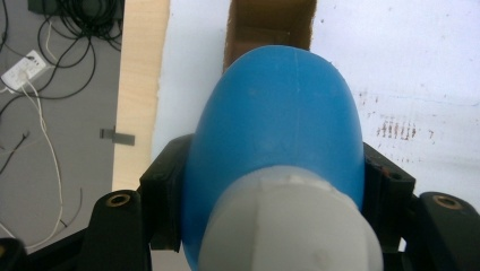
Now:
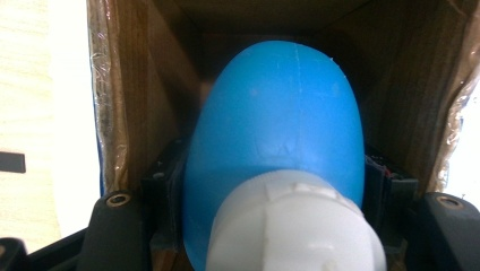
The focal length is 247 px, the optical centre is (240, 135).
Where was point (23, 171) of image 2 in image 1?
[134, 144]
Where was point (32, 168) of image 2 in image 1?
[139, 143]
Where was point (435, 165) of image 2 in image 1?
moved
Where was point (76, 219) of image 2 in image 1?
hidden
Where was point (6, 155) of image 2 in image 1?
[126, 136]
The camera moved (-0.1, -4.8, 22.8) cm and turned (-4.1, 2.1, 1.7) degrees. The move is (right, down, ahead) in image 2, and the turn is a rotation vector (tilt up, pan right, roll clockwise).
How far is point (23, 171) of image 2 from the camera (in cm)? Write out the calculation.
Match in image 1: (134, 144)
Lens distortion: small
Corrected for the turn = (134, 144) rotated by (4.1, -2.1, -1.7) degrees = (123, 130)
Shift in x = 123 - 23 = 100 px
Pixels from centre = 123 - 240 = -117 px
Depth = (focal length * move right - pixels from centre * move ahead) / shift = (247 * (-0.1) - (-117) * 22.8) / 100 = (-24.7 - (-2667.6)) / 100 = 2642.9 / 100 = 26.4 cm
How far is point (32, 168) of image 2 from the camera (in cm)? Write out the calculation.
Match in image 1: (139, 143)
Lens distortion: small
Corrected for the turn = (139, 143) rotated by (4.1, -2.1, -1.7) degrees = (128, 128)
Shift in x = 128 - 32 = 96 px
Pixels from centre = 128 - 240 = -112 px
Depth = (focal length * move right - pixels from centre * move ahead) / shift = (247 * (-0.1) - (-112) * 22.8) / 96 = (-24.7 - (-2553.6)) / 96 = 2528.9 / 96 = 26.3 cm
